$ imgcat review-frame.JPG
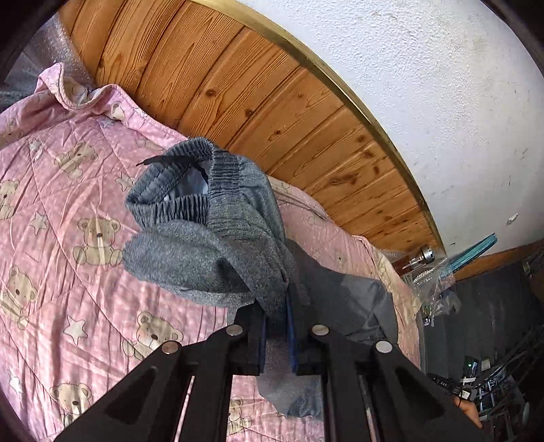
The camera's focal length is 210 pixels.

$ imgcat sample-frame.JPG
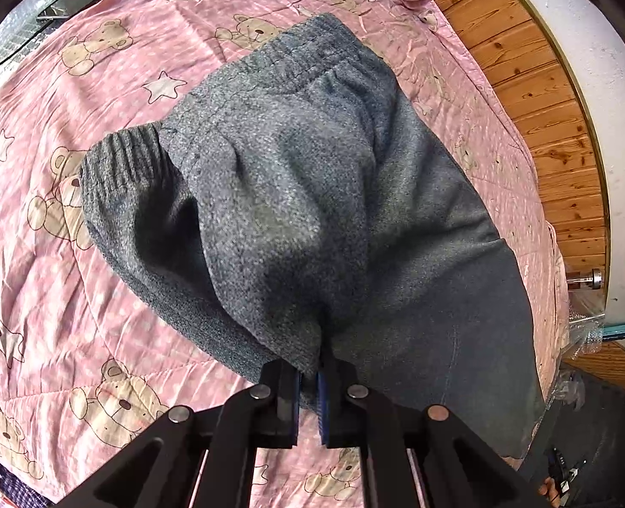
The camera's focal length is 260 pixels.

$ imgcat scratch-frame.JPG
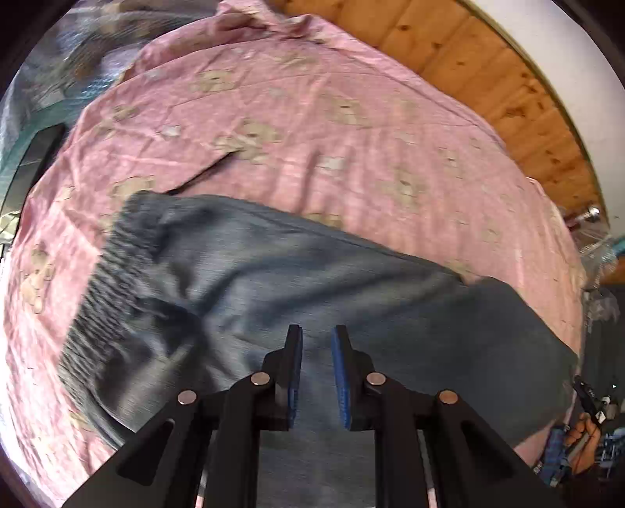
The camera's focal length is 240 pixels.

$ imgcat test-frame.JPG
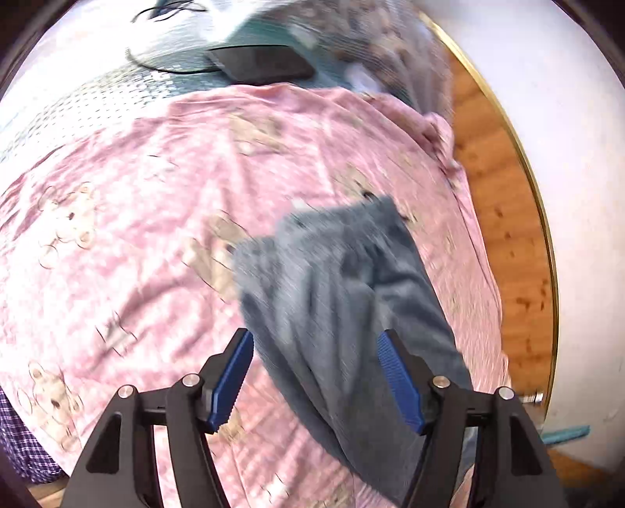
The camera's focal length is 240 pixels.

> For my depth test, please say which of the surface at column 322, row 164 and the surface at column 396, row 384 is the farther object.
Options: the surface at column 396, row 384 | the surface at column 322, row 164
the surface at column 322, row 164
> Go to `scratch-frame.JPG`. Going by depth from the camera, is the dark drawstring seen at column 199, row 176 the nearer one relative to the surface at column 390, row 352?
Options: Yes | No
No
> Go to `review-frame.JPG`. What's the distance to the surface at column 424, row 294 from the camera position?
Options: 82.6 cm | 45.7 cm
82.6 cm
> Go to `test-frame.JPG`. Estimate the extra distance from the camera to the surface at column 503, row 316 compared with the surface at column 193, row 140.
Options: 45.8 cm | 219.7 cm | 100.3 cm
45.8 cm
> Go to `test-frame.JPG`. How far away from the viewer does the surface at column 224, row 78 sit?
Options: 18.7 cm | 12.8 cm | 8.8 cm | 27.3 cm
18.7 cm
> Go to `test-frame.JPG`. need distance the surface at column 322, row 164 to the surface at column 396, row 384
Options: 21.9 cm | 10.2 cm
21.9 cm
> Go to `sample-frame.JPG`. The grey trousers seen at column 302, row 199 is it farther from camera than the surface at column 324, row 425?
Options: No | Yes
Yes
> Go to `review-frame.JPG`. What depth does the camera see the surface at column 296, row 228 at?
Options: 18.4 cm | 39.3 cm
39.3 cm
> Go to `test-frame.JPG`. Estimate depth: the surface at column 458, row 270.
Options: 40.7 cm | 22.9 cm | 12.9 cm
40.7 cm
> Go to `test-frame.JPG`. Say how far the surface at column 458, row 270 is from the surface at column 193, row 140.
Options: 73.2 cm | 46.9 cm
46.9 cm
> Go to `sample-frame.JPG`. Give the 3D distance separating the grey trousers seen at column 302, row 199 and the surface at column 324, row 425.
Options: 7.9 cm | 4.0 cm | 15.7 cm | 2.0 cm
7.9 cm
